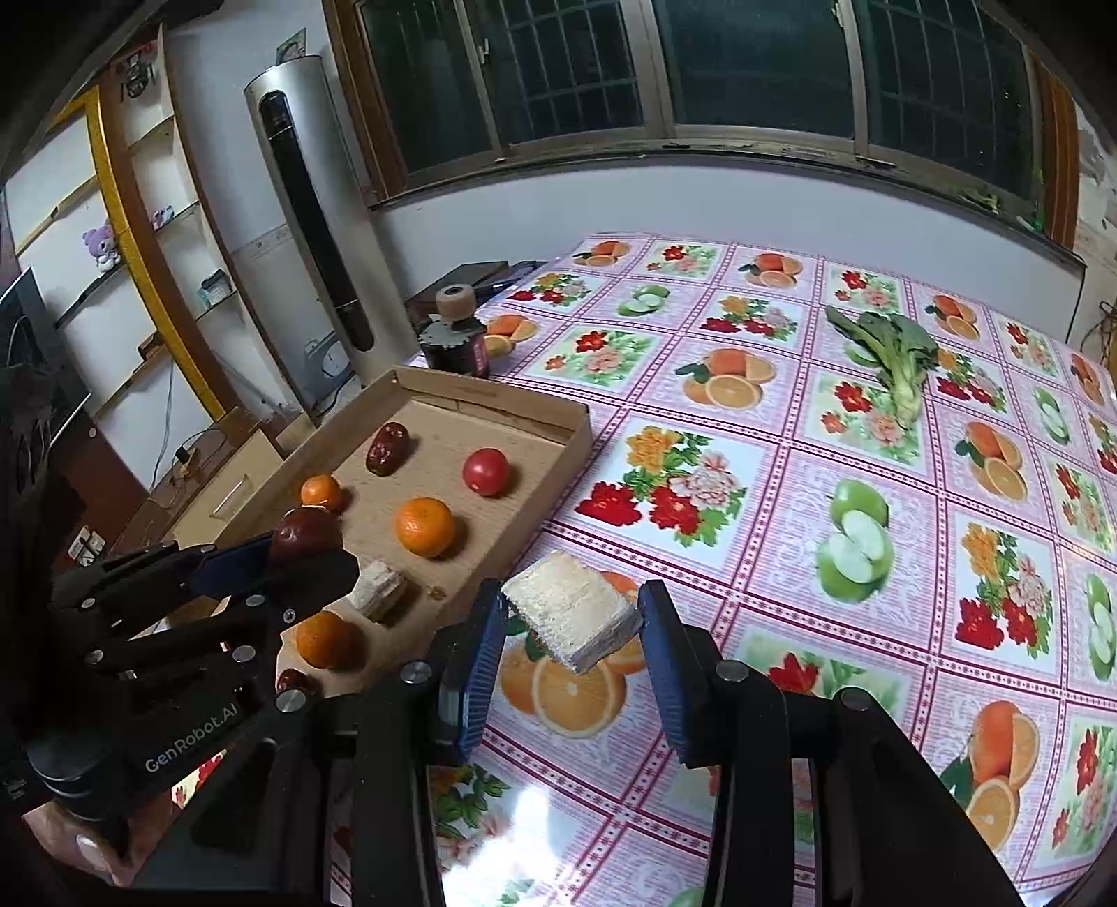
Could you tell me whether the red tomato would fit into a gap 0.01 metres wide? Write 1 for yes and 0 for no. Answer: 0
